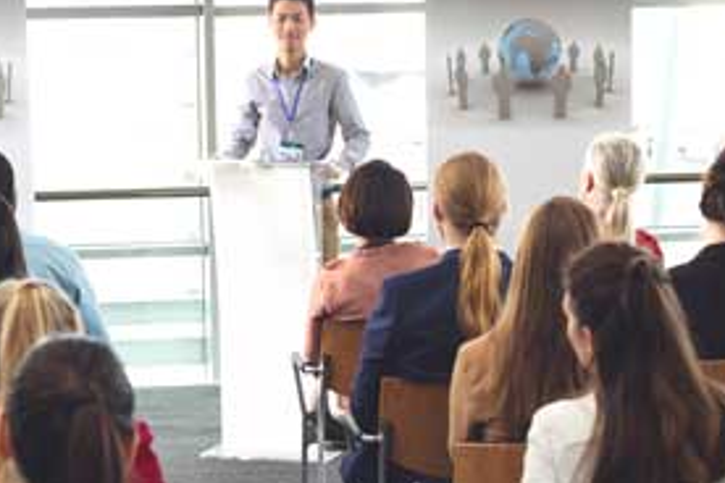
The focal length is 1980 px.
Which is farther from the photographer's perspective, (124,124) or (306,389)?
(124,124)

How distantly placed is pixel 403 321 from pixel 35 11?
215 inches

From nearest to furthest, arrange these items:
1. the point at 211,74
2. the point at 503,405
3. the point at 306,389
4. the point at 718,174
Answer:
1. the point at 503,405
2. the point at 718,174
3. the point at 306,389
4. the point at 211,74

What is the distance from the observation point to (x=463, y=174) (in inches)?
212

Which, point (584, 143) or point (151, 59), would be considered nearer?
point (584, 143)

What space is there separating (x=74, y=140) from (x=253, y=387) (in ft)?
9.93

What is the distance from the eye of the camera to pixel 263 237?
7679 millimetres

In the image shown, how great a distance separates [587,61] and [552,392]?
4466 millimetres

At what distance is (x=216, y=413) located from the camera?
906cm

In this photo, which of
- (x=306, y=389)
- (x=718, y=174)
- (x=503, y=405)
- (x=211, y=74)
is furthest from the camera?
(x=211, y=74)

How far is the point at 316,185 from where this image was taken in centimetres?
765

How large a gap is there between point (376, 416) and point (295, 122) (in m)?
3.27

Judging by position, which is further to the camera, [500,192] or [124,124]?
[124,124]

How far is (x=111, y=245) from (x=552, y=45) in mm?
2631

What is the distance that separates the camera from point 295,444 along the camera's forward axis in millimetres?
7918

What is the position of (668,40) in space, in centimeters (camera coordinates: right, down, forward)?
(164, -108, 1091)

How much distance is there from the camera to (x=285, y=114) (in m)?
8.25

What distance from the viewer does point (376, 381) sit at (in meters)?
5.18

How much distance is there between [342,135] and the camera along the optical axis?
8.44m

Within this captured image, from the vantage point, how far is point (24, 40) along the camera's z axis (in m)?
8.49

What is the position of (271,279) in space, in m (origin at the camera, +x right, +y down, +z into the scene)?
(-0.35, 0.15, 7.70)

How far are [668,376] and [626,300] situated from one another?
147mm

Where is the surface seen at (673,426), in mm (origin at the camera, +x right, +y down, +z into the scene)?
(525, 314, 3397)
